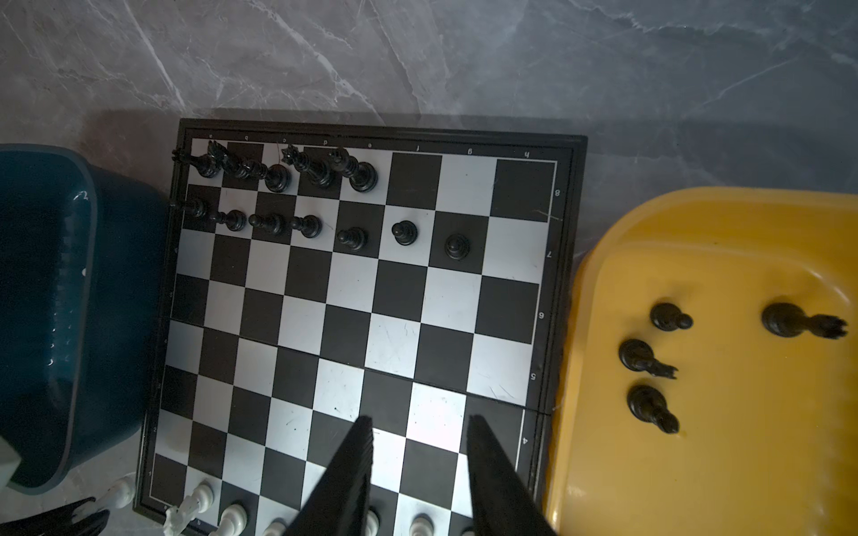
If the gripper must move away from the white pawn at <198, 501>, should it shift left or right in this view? right
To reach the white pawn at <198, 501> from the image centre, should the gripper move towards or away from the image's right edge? away from
